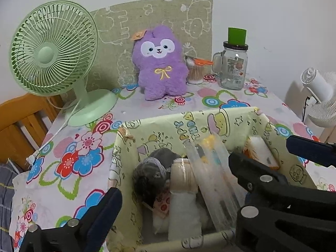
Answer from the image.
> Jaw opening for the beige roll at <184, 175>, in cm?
2.6 centimetres
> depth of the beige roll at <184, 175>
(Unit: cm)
17.3 centimetres
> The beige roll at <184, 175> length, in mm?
38 millimetres
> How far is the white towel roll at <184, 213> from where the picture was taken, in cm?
15.9 centimetres
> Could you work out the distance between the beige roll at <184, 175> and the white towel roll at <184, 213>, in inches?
1.6 inches
